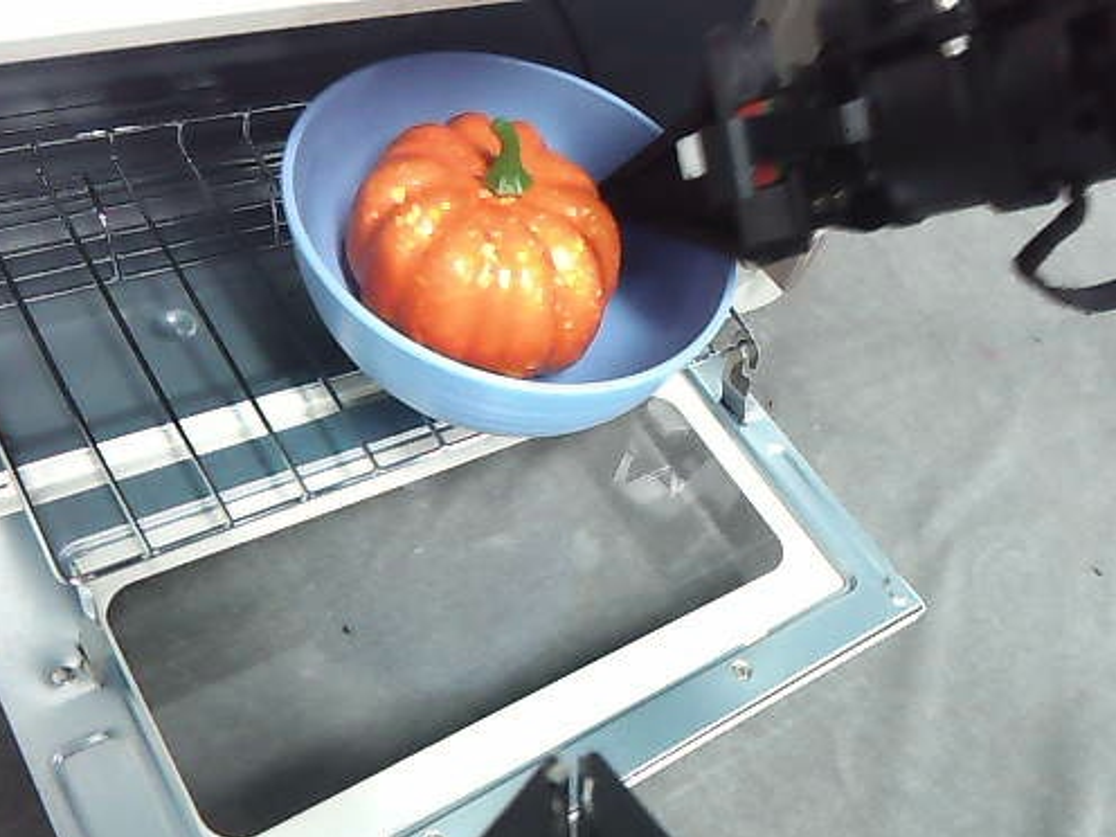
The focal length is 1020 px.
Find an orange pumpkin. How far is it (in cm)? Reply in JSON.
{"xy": [484, 246], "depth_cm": 29.9}
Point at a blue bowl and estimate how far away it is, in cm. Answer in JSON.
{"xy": [676, 291], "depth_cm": 34.4}
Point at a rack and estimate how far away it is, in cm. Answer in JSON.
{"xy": [95, 361], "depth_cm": 36.0}
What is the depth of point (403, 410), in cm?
37.1
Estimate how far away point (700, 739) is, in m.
0.328
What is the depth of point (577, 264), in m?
0.314
